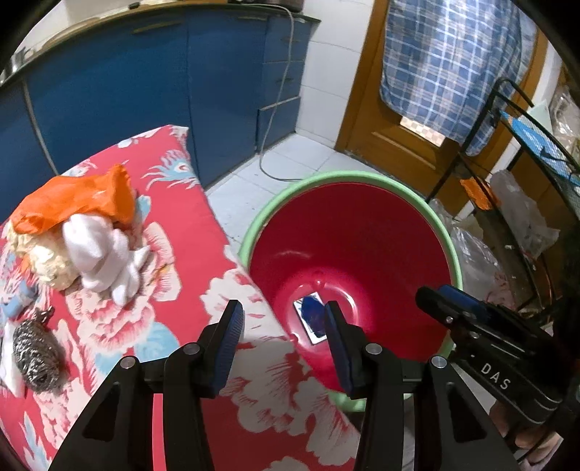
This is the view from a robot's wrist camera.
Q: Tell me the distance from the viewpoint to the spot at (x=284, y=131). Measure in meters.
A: 1.204 m.
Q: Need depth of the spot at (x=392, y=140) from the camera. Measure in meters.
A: 1.029 m.
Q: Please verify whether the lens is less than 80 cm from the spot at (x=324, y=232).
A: Yes.
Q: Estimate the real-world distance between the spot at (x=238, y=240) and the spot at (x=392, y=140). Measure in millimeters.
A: 974 mm.
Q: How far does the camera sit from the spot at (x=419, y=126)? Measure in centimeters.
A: 88.5 cm.
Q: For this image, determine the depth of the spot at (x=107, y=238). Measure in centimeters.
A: 10.5 cm.
